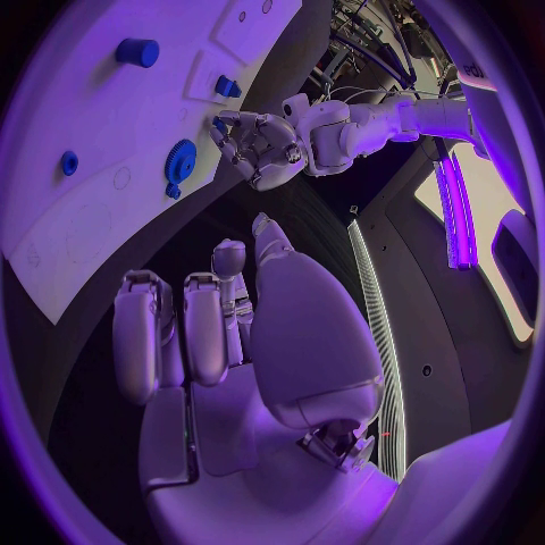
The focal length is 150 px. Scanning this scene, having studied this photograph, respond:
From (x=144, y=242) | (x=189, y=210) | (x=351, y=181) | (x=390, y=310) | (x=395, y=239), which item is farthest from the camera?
(x=351, y=181)

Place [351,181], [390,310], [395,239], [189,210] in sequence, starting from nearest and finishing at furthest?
[189,210] < [390,310] < [395,239] < [351,181]

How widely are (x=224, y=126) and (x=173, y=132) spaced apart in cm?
8.5

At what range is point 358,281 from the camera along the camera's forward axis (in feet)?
6.66

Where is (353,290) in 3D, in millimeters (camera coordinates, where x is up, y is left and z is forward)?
(-183, -1082, 1761)

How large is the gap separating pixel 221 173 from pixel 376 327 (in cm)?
202.8

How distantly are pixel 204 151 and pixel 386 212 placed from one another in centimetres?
301.8

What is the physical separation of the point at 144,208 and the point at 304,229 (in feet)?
4.97

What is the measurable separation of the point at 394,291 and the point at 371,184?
6.487 ft

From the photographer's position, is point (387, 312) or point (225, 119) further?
point (387, 312)

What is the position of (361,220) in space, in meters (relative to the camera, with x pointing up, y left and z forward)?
(0.838, -1.892, 2.702)

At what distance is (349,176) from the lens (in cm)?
254.7

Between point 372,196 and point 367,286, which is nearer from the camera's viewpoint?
point 367,286

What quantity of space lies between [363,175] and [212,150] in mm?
3294

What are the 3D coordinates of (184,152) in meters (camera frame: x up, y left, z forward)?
(0.143, 0.125, 0.181)

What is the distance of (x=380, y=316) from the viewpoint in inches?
62.25

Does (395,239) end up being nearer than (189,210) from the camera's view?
No

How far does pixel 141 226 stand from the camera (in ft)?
0.62

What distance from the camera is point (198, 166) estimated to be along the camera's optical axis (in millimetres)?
260

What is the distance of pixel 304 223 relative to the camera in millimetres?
1630

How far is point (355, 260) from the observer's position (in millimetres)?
2387

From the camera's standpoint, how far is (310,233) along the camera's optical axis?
63.42 inches

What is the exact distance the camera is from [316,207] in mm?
2185
